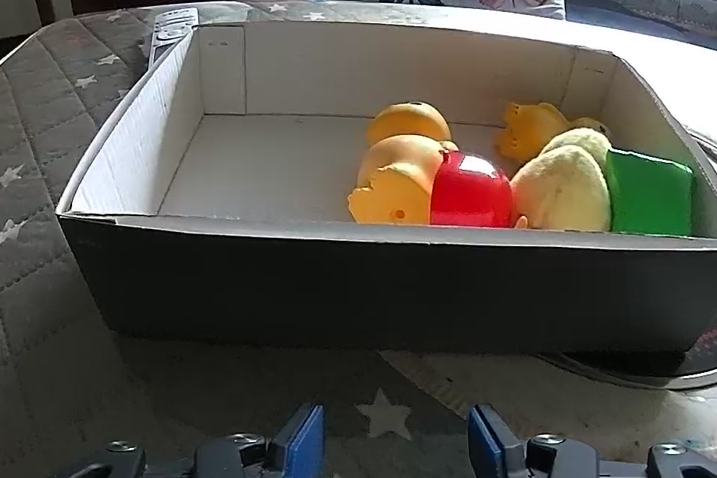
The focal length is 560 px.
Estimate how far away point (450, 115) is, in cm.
35.8
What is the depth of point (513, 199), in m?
0.243
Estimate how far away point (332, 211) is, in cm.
29.4
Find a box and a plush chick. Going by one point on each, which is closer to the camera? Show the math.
Box: at (196, 252), depth ≈ 18.8 cm
Plush chick: at (558, 188), depth ≈ 22.9 cm
Depths: 18.8 < 22.9
Answer: box
